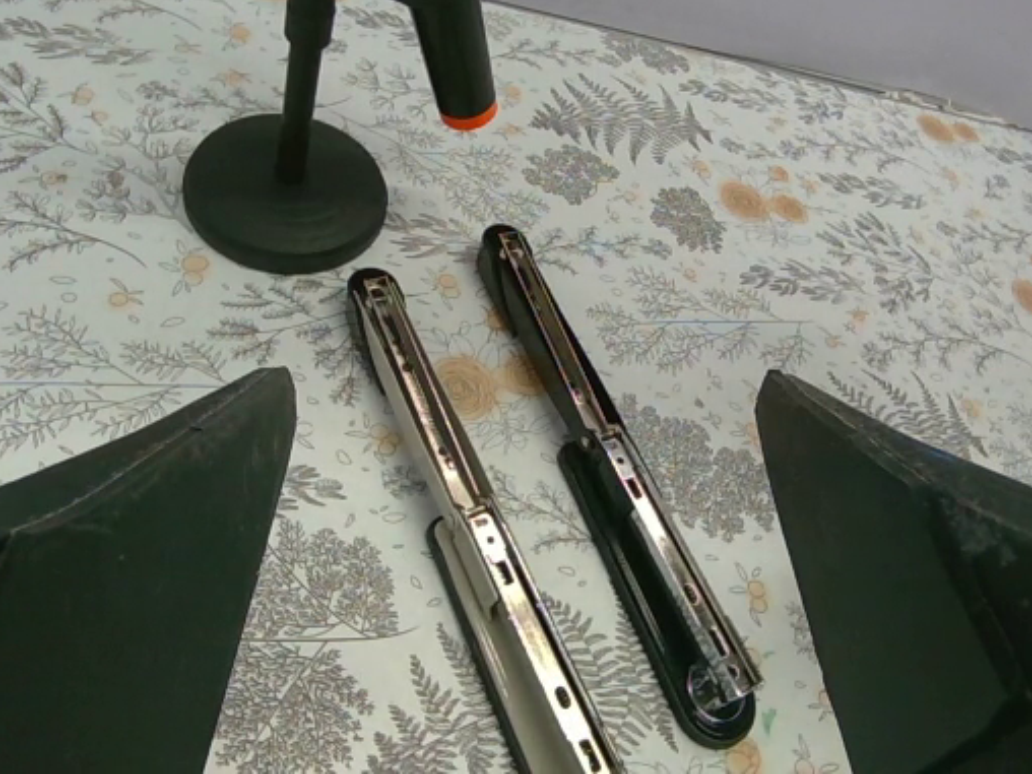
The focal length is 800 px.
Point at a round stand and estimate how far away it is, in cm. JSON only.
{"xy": [273, 226], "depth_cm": 43.6}
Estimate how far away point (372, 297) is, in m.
0.415
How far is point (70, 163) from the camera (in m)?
0.439
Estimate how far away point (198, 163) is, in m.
0.445
